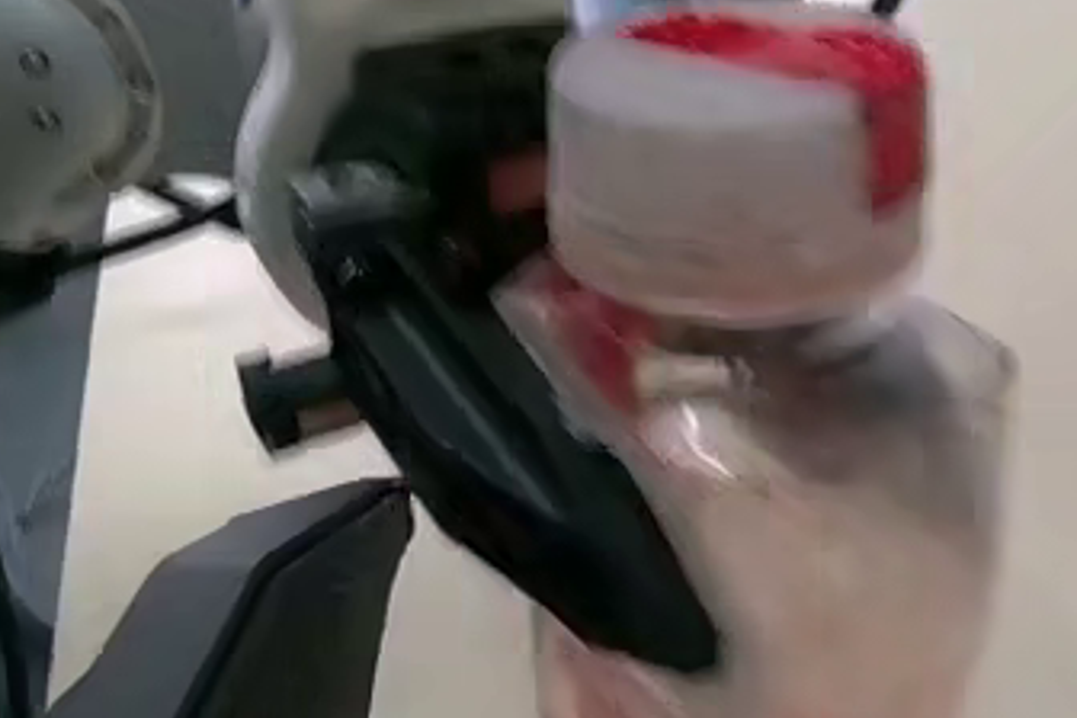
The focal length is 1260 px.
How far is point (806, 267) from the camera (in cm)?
12.6
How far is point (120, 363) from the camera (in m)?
0.474
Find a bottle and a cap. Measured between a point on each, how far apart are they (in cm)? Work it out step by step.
Bottle: at (806, 415), depth: about 13.5 cm
Cap: at (735, 139), depth: about 12.0 cm
Gap in the image plane: about 2.8 cm
Depth gap = 13.5 - 12.0 = 1.5 cm
Distance = sqrt(gap in the image plane^2 + depth gap^2) = sqrt(2.8^2 + 1.5^2) = 3.2 cm
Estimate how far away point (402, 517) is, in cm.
10.1
